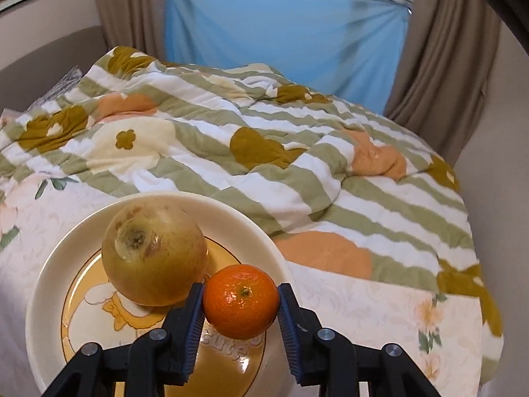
Query: If the arm must approach the big yellow-brown pear at (154, 251) from the side without crossing over the tangerine at (241, 300) in the image, should it come from the right or left?
1) left
2) right
Result: 1
Query: Rotate this picture by 180°. Which side is the tangerine at (241, 300) on relative to the big yellow-brown pear at (154, 251), left or right?
1) left
2) right
Result: 1
Query: Would you need to subtract from the cream plate at (47, 295)'s x-coordinate to reach the centre's x?
1) no
2) yes
Result: 1
